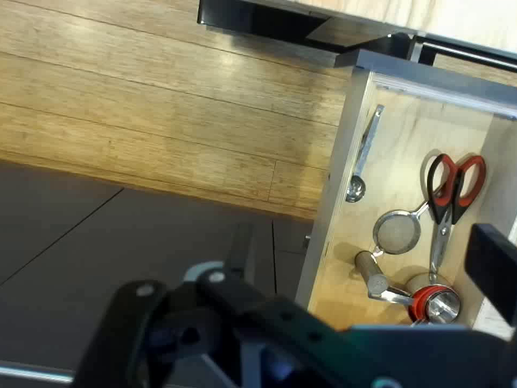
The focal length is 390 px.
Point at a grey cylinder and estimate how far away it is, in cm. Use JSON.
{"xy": [371, 273], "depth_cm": 57.6}
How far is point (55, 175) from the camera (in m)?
1.11
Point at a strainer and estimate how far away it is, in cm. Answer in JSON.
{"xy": [396, 231], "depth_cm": 63.1}
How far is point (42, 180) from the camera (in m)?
1.05
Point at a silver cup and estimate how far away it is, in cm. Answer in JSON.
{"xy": [444, 306], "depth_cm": 61.5}
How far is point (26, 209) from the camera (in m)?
0.85
